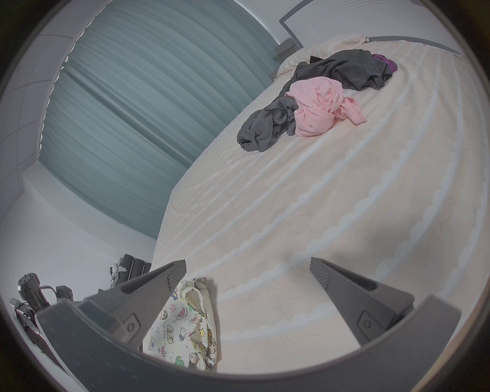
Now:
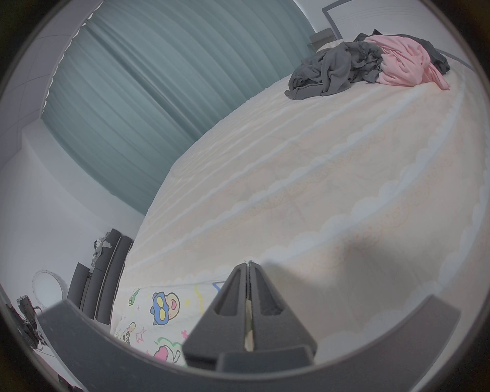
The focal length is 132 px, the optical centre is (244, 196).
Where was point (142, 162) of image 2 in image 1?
[142, 191]
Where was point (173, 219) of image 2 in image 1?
[179, 246]
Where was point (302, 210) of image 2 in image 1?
[226, 244]
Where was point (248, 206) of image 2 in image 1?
[211, 240]
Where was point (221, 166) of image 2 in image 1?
[202, 210]
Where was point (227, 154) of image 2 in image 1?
[205, 199]
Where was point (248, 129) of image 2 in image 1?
[217, 178]
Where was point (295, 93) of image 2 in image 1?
[244, 147]
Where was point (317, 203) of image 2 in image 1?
[231, 241]
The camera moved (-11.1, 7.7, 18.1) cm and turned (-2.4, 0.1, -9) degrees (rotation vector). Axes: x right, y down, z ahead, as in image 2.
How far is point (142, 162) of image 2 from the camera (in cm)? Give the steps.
Same point in image 1: (142, 191)
Lens distortion: too large to triangulate
Depth by eye: about 137.4 cm
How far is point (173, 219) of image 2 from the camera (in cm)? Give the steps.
Same point in image 1: (179, 246)
Lens distortion: too large to triangulate
Depth by eye: about 29.4 cm
